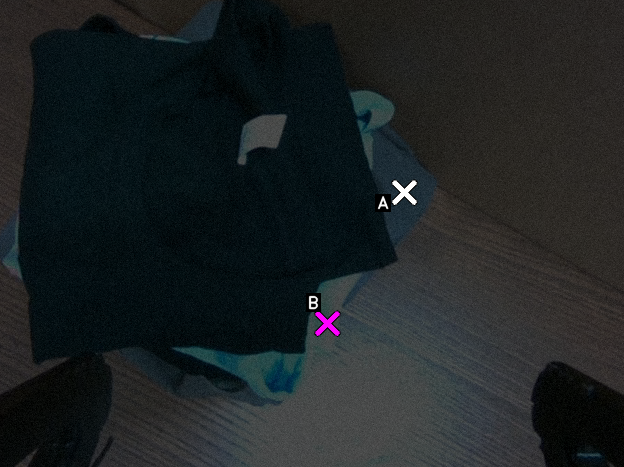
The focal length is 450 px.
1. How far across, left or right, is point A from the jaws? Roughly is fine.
Right by 7cm.
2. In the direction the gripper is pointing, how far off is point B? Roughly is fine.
17cm.
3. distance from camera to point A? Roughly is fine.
41cm.
